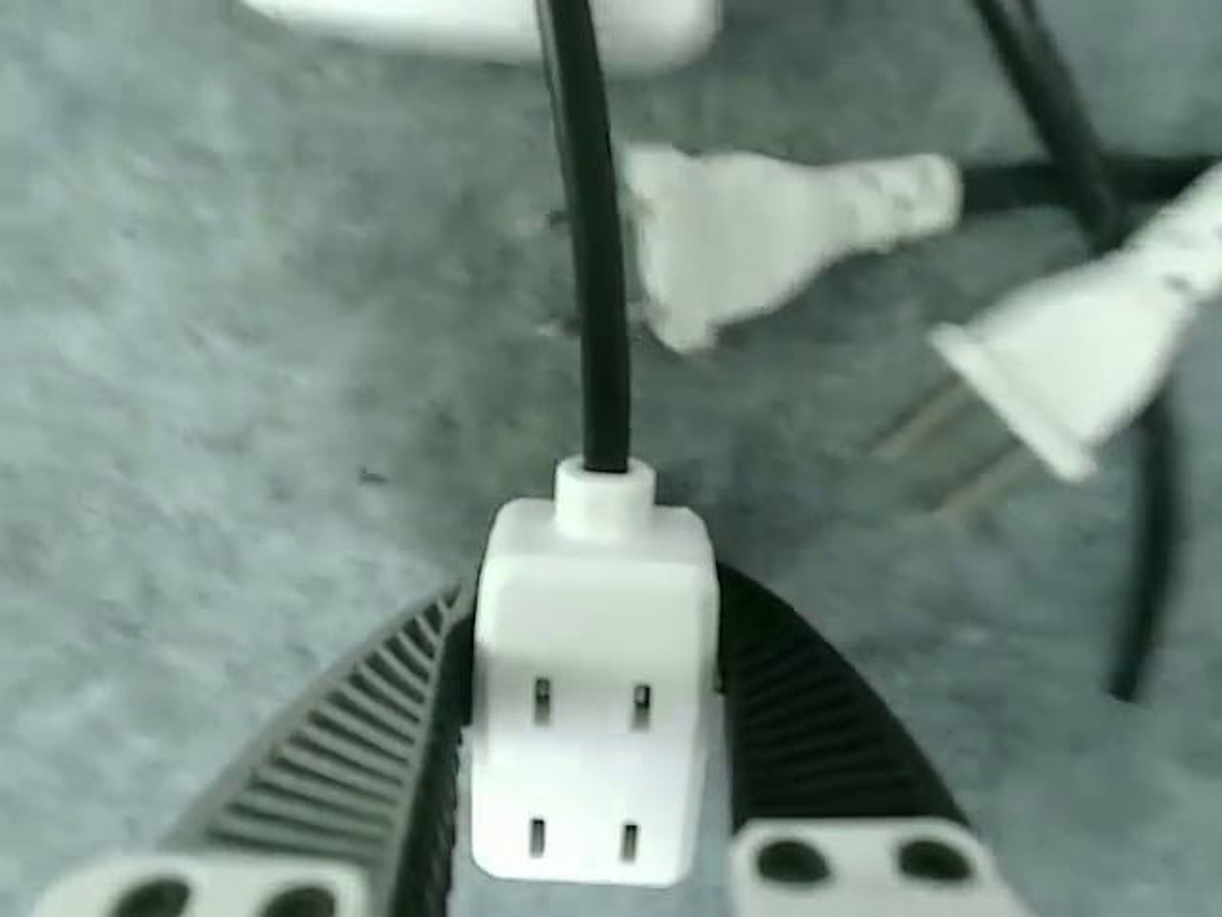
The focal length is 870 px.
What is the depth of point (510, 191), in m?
0.102
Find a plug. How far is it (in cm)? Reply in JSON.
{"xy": [596, 621], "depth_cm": 9.4}
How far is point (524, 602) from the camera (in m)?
0.094
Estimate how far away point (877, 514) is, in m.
0.117
